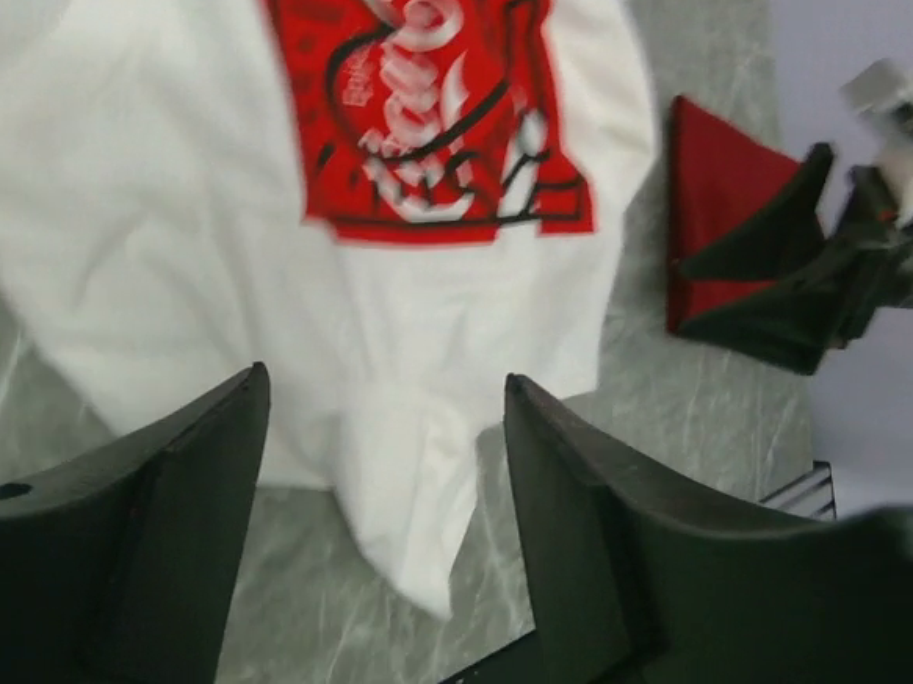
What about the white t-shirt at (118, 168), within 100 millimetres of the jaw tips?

Nope.

